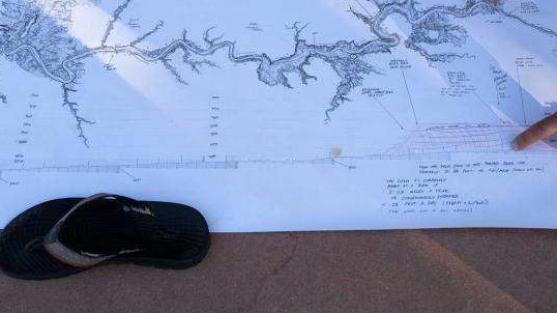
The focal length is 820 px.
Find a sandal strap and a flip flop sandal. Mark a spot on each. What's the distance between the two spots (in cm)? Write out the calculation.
Sandal strap: pixel (85, 256), depth: about 109.7 cm
Flip flop sandal: pixel (101, 235), depth: about 111.1 cm
Gap across the image: about 3.1 cm
Depth gap = 111.1 - 109.7 = 1.4 cm
Total distance = sqrt(gap across the image^2 + depth gap^2) = sqrt(3.1^2 + 1.4^2) = 3.4 cm
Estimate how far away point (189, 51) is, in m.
1.29
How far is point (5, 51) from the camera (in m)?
1.30
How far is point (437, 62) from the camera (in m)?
1.28
